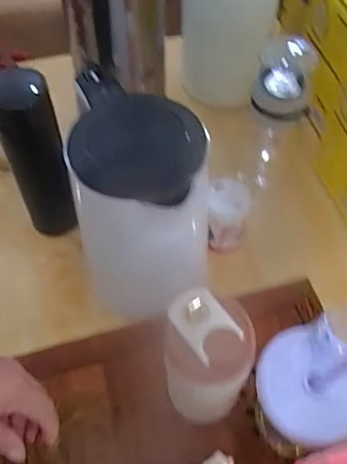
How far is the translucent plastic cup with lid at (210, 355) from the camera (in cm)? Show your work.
Edge pixels: (206, 288), (206, 423)
Real size ≈ 12.8 cm
Apparent size = 423 - 288 = 135 px
Focal length ≈ 510 px
Depth = focal length × real size / apparent size = 510 × 12.8 / 135 = 48.4 cm
